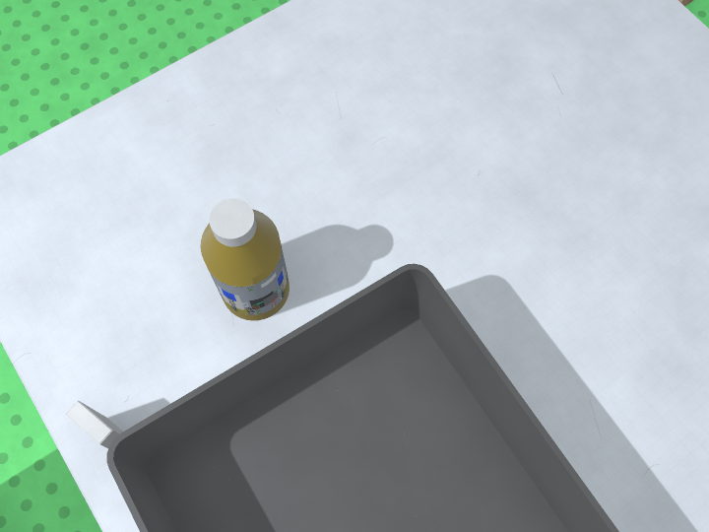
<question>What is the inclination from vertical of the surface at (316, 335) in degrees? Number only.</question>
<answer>0</answer>
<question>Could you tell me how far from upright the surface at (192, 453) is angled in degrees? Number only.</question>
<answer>90</answer>
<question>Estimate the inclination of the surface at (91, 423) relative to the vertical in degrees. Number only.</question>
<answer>90</answer>
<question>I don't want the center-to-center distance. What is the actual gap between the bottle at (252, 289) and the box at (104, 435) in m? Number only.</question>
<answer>0.12</answer>
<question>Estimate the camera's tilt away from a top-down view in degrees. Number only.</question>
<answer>22</answer>
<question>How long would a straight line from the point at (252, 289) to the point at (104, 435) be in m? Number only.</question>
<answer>0.14</answer>
